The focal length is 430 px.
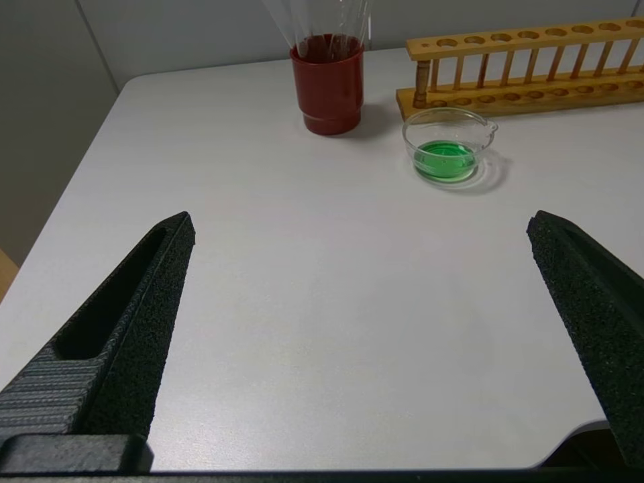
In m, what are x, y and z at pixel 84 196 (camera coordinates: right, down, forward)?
(-0.252, -0.047, 0.462)

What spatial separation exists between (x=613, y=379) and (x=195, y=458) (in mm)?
254

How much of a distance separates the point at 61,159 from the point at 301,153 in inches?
22.43

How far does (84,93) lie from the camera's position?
0.706 m

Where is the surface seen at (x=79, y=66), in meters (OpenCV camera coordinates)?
(-0.376, -0.272, 0.671)

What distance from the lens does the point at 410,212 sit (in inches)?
15.82

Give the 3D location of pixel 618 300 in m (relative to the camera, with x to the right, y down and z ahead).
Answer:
(0.059, 0.012, 0.085)

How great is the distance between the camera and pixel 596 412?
0.865 feet

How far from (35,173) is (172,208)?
1.886ft

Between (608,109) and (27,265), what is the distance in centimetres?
63.1

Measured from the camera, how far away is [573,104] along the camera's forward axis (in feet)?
1.607

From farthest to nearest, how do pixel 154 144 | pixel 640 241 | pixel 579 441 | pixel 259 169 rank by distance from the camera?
pixel 154 144 > pixel 259 169 > pixel 640 241 > pixel 579 441

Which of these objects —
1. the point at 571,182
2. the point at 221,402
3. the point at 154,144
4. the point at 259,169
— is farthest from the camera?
the point at 154,144

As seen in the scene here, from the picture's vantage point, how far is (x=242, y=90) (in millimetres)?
590

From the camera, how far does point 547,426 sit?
261mm

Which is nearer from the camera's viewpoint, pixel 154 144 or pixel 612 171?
pixel 612 171

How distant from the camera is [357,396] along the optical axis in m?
0.288

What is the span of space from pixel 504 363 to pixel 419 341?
0.059 metres

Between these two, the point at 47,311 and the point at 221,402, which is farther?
the point at 47,311

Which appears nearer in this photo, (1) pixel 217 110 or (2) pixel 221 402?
(2) pixel 221 402

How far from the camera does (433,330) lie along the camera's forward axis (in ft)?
1.034

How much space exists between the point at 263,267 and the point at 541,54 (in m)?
0.503

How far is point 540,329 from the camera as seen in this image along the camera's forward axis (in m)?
0.307
